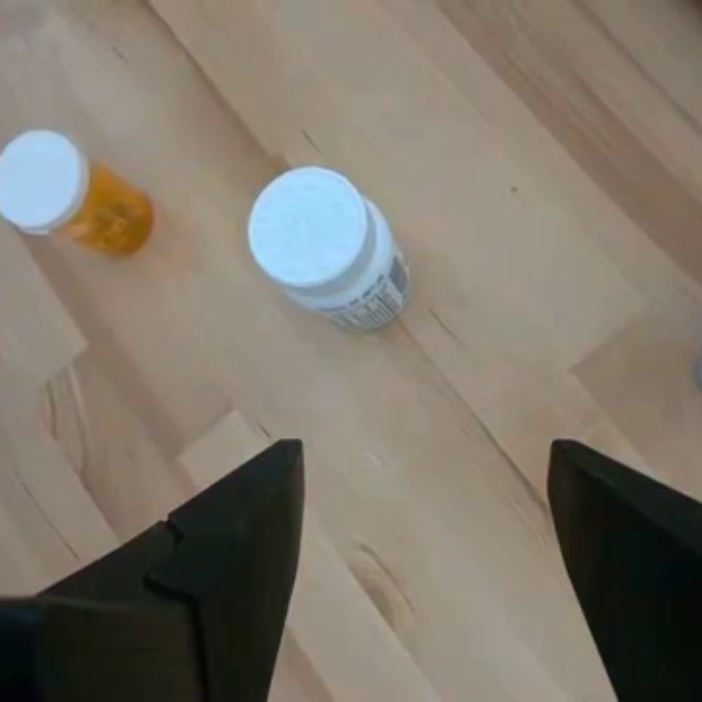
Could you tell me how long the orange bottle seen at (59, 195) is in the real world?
Approximately 74mm

